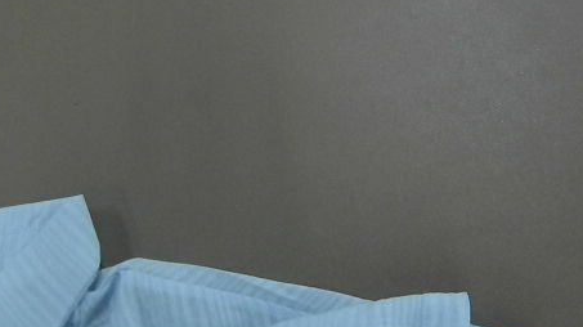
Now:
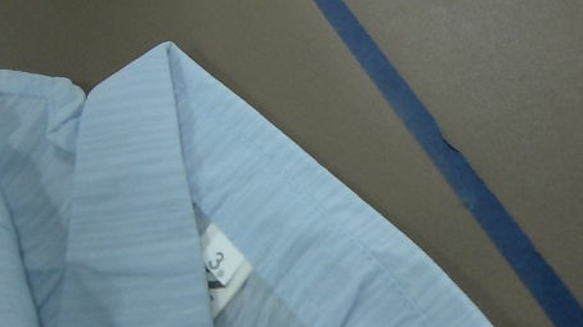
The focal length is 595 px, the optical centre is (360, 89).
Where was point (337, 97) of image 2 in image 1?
out of view
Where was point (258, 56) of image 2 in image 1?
out of view
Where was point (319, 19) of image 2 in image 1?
out of view
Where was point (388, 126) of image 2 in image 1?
out of view
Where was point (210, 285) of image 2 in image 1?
out of view
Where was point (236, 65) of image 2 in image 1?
out of view
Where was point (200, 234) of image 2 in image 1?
out of view
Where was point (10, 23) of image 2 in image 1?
out of view
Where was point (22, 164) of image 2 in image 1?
out of view
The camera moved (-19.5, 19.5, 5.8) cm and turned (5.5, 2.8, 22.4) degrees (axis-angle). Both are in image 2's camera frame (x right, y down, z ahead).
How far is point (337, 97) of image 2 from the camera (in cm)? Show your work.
Match in image 1: out of view, so can't triangulate
Estimated depth ~ 23.2 cm
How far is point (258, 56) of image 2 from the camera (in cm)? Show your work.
Match in image 1: out of view, so can't triangulate
Estimated depth ~ 25.1 cm
